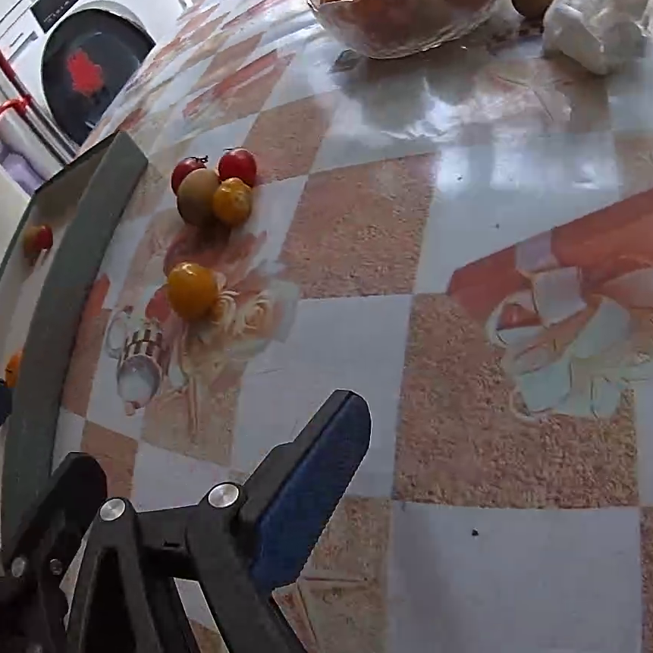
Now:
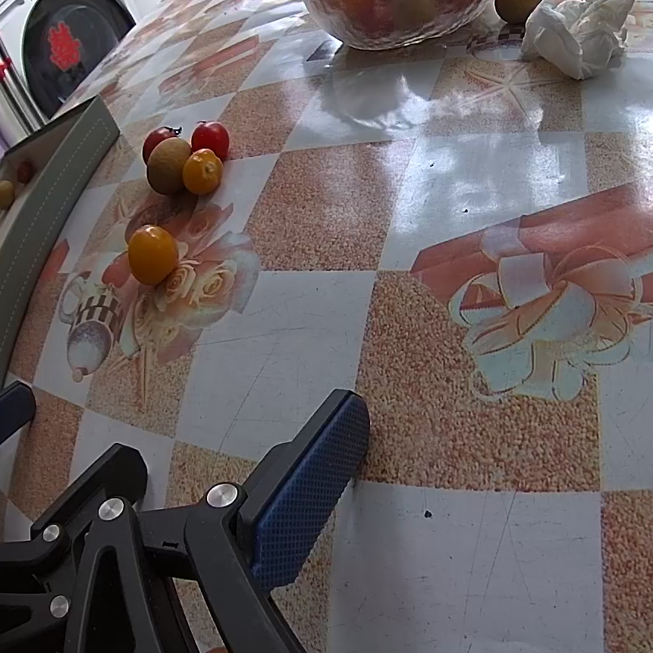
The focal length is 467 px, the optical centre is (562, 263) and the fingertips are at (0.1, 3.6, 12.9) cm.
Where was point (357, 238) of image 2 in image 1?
[391, 261]
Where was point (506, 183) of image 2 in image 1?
[536, 193]
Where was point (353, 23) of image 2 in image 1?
[368, 35]
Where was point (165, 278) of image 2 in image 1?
[207, 311]
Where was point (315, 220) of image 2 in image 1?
[349, 244]
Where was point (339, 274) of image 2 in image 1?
[376, 299]
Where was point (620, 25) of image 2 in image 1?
[641, 12]
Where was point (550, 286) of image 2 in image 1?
[585, 301]
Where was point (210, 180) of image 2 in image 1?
[241, 209]
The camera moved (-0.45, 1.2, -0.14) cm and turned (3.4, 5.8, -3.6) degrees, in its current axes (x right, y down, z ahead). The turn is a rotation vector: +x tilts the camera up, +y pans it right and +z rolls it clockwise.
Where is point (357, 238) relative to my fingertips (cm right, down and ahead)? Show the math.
Same point in image 1: (391, 261)
Lens distortion: large, but it has little effect on this depth
With the camera's turn undone = (391, 261) rotated by (-3.4, -5.8, 3.6) degrees = (335, 277)
Shift in y = 277 − 238 = 39 px
Pixels from centre = 277 − 263 = 14 px
Depth = (focal length × move down − pixels from centre × move ahead) ÷ shift = (467 × 1.2 − 14 × (-0.14)) ÷ 39 = (560.4 − (-1.96)) ÷ 39 = 562.36 ÷ 39 = 14.4 cm
Right of the camera ≈ -6.8 cm
Down from the camera ≈ -0.8 cm
From the fingertips = (right, down, depth) − fingertips = (-6.8, -0.8, 14.4) − (0.1, 3.6, 12.9) = (-6.9, -4.4, 1.5) cm
If I closed now, would that point be between the fingertips? no
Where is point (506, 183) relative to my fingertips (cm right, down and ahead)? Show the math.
Same point in image 1: (536, 193)
Lens distortion: small
With the camera's turn undone = (536, 193) rotated by (-3.4, -5.8, 3.6) degrees = (492, 218)
Shift in y = 218 − 183 = 35 px
Pixels from centre = 218 − 263 = -45 px
Depth = (focal length × move down − pixels from centre × move ahead) ÷ shift = (467 × 1.2 − (-45) × (-0.14)) ÷ 35 = (560.4 − 6.3) ÷ 35 = 554.1 ÷ 35 = 15.8 cm
Right of the camera = (x − centre x) × depth ÷ focal length = (506 − 562) × 15.8 ÷ 467 = -1.9 cm
Down from the camera = (y − centre y) × depth ÷ focal length = (183 − 263) × 15.8 ÷ 467 = -2.7 cm
From the fingertips = (right, down, depth) − fingertips = (-1.9, -2.7, 15.8) − (0.1, 3.6, 12.9) = (-2.0, -6.3, 2.9) cm
If I closed now, would that point be between the fingertips? no
